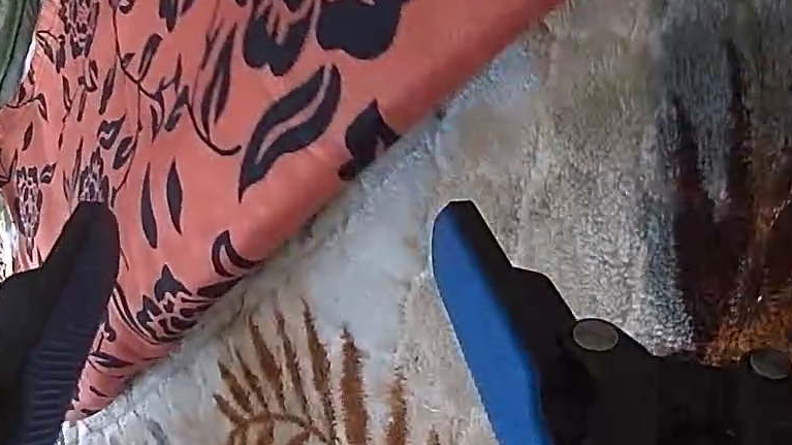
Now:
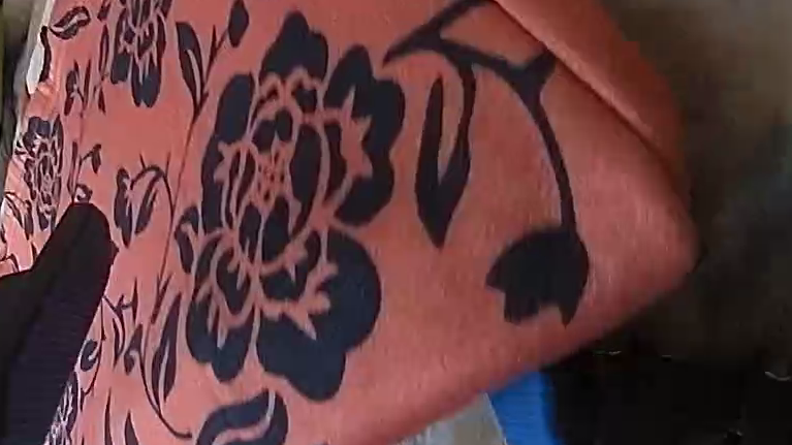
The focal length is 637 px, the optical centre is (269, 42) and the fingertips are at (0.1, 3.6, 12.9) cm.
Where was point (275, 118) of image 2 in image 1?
out of view
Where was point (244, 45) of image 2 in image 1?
out of view
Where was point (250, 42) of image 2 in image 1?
out of view
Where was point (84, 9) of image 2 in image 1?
out of view
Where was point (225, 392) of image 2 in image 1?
[280, 85]
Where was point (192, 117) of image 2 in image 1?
out of view
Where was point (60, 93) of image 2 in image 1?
out of view
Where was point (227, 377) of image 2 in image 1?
[284, 69]
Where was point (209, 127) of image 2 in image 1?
out of view
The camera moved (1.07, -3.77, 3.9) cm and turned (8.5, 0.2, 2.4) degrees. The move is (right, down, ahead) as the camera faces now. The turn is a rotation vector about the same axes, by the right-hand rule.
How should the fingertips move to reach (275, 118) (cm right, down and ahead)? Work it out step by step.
Same point in image 1: out of view, so can't triangulate
Depth ≈ 12.5 cm
Right of the camera = (x - centre x) * depth / focal length = (275 - 269) * 12.5 / 637 = 0.1 cm
Down from the camera = (y - centre y) * depth / focal length = (118 - 42) * 12.5 / 637 = 1.5 cm
From the fingertips = (right, down, depth) - fingertips = (0.1, 1.5, 12.5) - (0.1, 3.6, 12.9) = (0.0, -2.1, -0.4) cm
Is that point where the fingertips would close? no
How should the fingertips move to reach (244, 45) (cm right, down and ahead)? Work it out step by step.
Same point in image 1: out of view, so can't triangulate
Depth ≈ 14.2 cm
Right of the camera = (x - centre x) * depth / focal length = (244 - 269) * 14.2 / 637 = -0.6 cm
Down from the camera = (y - centre y) * depth / focal length = (45 - 42) * 14.2 / 637 = 0.1 cm
From the fingertips = (right, down, depth) - fingertips = (-0.6, 0.1, 14.2) - (0.1, 3.6, 12.9) = (-0.7, -3.5, 1.3) cm
Is that point where the fingertips would close? no
